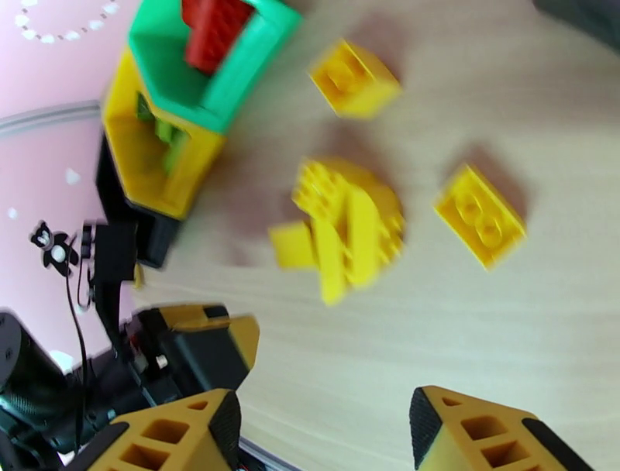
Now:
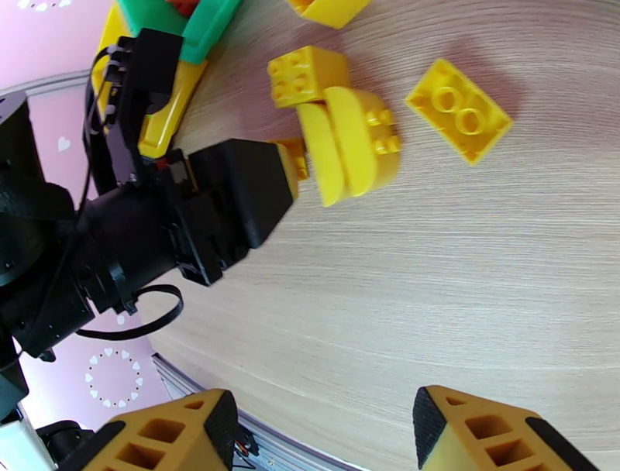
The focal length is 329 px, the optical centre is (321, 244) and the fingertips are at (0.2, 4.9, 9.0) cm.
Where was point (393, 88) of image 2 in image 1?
[414, 186]
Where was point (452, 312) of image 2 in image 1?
[464, 377]
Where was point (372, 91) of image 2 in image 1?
[395, 187]
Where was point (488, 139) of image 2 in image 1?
[503, 245]
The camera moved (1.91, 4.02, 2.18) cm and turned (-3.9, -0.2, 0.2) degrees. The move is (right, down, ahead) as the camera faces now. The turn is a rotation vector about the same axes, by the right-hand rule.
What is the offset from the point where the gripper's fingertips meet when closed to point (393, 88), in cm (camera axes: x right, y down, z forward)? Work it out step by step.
In image 1: (414, 186)
Lens distortion: too large to triangulate
Estimated depth: about 17.3 cm
Right of the camera: about 4.3 cm
Down from the camera: about -9.2 cm
Offset = (right, down, depth) - fingertips = (4.3, -9.2, 17.3) - (0.2, 4.9, 9.0) = (4.1, -14.1, 8.3) cm
Would closing now pinch that exact spot? no
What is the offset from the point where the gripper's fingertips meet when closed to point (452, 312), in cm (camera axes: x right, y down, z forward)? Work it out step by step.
In image 1: (464, 377)
Lens distortion: too large to triangulate
Estimated depth: about 19.4 cm
Right of the camera: about 8.5 cm
Down from the camera: about 4.4 cm
Offset = (right, down, depth) - fingertips = (8.5, 4.4, 19.4) - (0.2, 4.9, 9.0) = (8.3, -0.5, 10.4) cm
Would closing now pinch that exact spot? no
